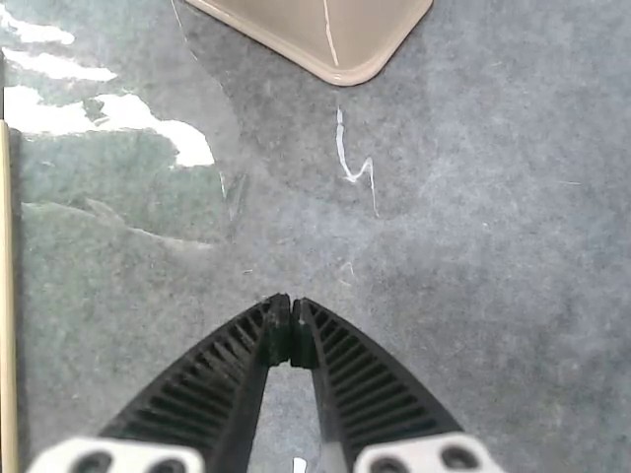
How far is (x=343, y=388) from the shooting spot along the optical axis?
0.304 feet

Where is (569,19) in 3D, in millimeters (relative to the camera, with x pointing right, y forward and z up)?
(110, 201, 98)

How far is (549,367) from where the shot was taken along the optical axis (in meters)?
0.162

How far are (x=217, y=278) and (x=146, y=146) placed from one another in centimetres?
7.7

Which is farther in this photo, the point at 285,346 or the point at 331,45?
the point at 331,45

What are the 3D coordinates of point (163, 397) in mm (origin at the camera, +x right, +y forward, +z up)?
(-32, 88, -32)

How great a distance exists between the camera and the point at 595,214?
17.4 centimetres

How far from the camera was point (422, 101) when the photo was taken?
200 millimetres

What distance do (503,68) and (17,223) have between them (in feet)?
0.774

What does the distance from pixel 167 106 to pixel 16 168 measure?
0.268 ft

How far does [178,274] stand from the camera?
0.193 meters

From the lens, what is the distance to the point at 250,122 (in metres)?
0.210

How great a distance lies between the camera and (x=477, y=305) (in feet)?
0.561

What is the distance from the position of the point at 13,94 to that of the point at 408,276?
22.7 centimetres

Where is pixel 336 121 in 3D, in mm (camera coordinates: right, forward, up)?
(5, 203, 53)

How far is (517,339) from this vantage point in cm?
16.6

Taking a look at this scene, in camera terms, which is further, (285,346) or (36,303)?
(36,303)

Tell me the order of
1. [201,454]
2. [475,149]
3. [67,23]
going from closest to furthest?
[201,454] → [475,149] → [67,23]

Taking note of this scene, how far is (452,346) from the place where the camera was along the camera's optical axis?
0.552 feet

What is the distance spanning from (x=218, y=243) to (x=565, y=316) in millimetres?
141

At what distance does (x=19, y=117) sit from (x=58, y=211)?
0.206ft

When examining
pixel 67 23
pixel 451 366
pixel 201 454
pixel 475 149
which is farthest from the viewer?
pixel 67 23

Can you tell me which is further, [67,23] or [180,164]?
[67,23]
